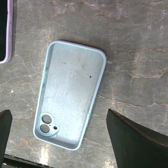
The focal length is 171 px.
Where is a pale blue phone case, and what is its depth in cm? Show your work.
Pixel: (69, 94)
Edges: (40, 86), (94, 102)
Size in the image = √((94 − 40)² + (102 − 86)²) = 56 px
Real size ≈ 7.8 cm
Depth = focal length × real size ÷ size in the image = 171 × 7.8 ÷ 56 = 23.8 cm
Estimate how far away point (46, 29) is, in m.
0.22
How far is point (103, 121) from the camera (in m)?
0.24
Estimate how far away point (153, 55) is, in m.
0.20
